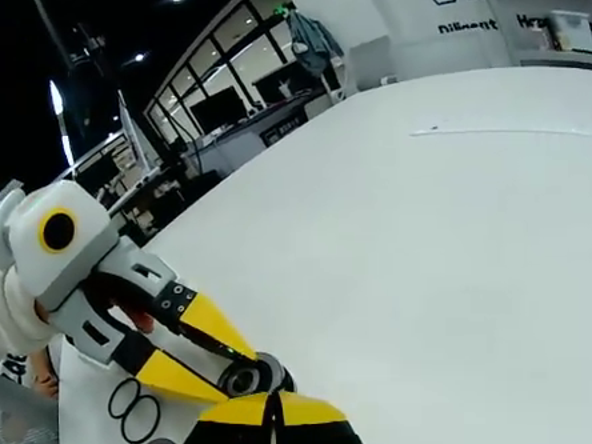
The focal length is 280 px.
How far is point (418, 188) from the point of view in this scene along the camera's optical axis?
24.5cm

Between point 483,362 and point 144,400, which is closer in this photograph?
point 483,362

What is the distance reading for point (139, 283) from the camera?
0.15 meters

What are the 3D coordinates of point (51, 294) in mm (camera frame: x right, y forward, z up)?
(-149, 121, -39)

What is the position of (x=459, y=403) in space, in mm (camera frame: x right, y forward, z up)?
(73, 87, -72)

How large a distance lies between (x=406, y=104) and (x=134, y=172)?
4526 mm

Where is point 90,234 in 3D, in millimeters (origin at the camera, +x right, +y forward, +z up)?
(-129, 144, -3)

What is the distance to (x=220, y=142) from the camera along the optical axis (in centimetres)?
229.2

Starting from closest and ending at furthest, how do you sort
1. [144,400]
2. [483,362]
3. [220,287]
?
[483,362] → [144,400] → [220,287]

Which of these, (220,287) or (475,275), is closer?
(475,275)

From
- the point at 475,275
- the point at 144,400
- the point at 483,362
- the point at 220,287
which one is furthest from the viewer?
the point at 220,287

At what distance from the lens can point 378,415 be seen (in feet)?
0.33

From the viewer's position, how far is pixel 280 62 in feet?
11.08

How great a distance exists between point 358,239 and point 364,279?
0.05m

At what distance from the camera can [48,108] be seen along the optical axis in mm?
2596

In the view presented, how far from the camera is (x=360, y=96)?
2.908 ft

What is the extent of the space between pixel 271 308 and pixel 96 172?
3.90 meters

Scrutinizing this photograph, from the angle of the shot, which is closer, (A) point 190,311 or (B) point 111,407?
(A) point 190,311

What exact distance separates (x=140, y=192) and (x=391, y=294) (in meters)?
0.70

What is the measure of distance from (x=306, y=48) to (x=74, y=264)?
2448 mm

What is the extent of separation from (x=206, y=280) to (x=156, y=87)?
5.64 m

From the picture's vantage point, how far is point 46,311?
0.13m

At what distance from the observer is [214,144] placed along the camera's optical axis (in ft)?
7.79
